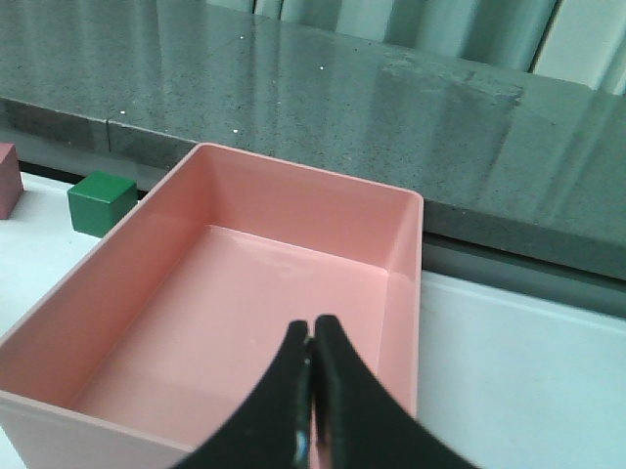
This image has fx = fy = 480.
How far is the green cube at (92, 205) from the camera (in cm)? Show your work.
Real span ≈ 7.3 cm
Opposite edges: (72, 226), (122, 177)
Span in the image = √((122 − 72)² + (226 − 177)²) = 70 px
Distance from the camera = focal length × real span / span in the image = 480 × 7.3 / 70 = 50.1 cm
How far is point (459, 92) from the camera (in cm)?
84.1
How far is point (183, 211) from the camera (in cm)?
48.5
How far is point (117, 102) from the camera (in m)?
0.57
